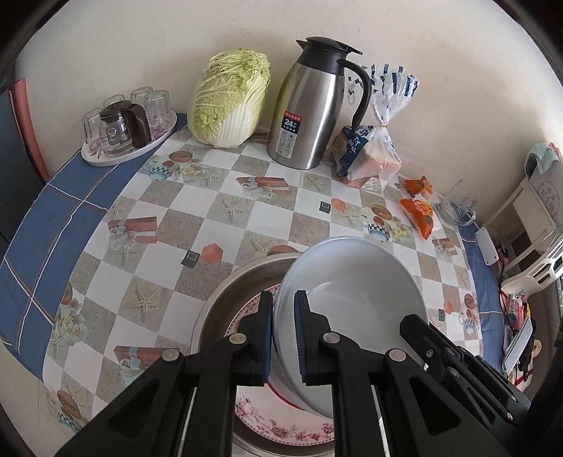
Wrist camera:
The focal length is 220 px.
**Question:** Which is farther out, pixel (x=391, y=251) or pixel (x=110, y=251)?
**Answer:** Pixel (x=391, y=251)

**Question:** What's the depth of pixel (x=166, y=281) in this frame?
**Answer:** Approx. 25.6cm

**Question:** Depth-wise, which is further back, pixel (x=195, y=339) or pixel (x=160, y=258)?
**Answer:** Pixel (x=160, y=258)

